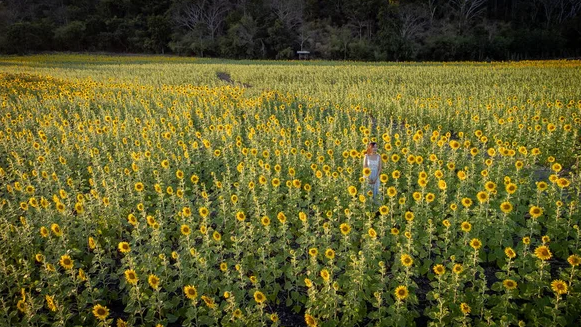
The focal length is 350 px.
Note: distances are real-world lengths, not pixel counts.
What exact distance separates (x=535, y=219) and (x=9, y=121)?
47.2 feet

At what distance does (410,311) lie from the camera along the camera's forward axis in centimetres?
347

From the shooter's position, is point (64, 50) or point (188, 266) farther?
point (64, 50)

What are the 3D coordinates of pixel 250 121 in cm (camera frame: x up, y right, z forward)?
(136, -129, 1120)

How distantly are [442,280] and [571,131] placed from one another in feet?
27.9

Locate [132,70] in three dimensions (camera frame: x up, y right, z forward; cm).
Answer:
(794, -1349, 2959)

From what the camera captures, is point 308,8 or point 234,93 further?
point 308,8

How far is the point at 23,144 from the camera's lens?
26.2ft

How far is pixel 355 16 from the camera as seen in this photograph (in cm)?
6312

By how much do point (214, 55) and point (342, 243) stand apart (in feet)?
203

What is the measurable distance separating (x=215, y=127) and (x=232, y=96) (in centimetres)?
549

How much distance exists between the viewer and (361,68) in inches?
1181

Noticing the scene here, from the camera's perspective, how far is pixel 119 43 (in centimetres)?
6787

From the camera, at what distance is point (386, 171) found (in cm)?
645

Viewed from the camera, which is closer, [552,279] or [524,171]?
[552,279]

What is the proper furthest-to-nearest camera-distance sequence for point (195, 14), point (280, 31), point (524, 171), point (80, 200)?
point (195, 14)
point (280, 31)
point (524, 171)
point (80, 200)

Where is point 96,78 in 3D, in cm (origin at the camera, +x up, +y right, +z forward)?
(550, -1255, 2243)

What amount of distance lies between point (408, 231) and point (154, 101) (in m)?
12.7

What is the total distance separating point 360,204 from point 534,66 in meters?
31.1

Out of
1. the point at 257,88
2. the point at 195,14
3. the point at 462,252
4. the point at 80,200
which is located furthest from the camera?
the point at 195,14

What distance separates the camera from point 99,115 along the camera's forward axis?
38.3 ft

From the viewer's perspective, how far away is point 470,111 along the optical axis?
11.1 m

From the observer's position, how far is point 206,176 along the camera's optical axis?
705cm
